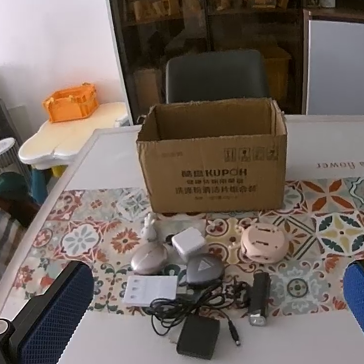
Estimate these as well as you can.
The real width of the pink round case at <264, 243> is roughly 71 mm.
The distance separating the white flat card box at <150, 290> and the dark rounded gadget at <204, 271> is roughly 80 mm.
In this photo, of the white flat card box at <150, 290> and the white figurine at <149, 229>, the one closer to the camera is the white flat card box.
